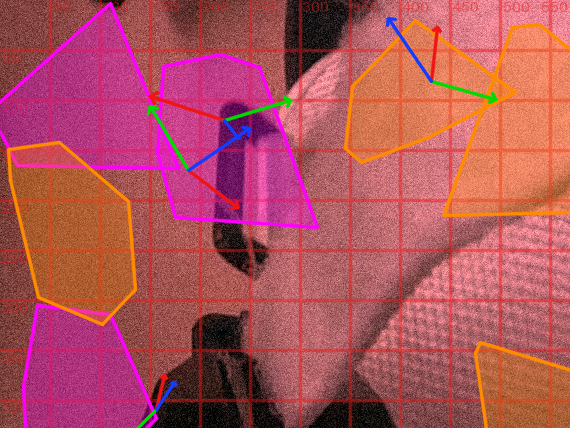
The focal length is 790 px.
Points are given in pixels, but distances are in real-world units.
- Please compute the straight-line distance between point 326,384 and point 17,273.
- around 19.6cm
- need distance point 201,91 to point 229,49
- around 1.4cm
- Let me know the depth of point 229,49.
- around 22.2cm
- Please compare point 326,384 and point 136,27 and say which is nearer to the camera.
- point 326,384
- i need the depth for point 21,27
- around 26.5cm
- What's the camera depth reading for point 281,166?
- around 12.1cm
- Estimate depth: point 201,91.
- around 22.4cm
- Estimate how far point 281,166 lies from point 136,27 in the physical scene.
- around 13.7cm
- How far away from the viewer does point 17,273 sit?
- around 24.2cm
